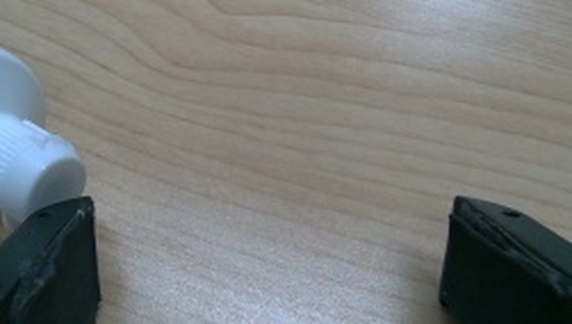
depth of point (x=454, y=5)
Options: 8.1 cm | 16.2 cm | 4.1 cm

16.2 cm

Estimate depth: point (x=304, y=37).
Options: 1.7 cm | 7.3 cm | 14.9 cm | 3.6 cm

14.9 cm

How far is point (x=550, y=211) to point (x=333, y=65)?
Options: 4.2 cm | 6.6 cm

6.6 cm

